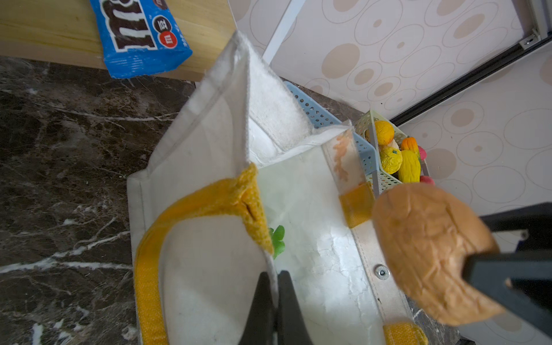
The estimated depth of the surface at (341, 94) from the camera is 0.658 m.
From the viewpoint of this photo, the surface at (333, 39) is 0.481 m away.
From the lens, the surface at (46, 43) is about 0.124 m away.
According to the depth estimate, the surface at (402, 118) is 0.799 m from the camera.
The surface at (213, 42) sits 0.204 m from the camera.
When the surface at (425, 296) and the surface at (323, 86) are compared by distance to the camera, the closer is the surface at (425, 296).
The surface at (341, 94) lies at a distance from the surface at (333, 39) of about 0.206 m.
